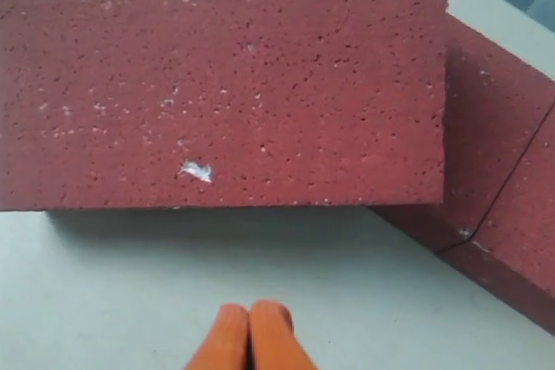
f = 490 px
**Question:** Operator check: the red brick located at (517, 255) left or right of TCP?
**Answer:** right

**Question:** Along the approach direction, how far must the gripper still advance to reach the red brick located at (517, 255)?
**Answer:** 14.2 cm

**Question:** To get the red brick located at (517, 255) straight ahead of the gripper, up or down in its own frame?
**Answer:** down

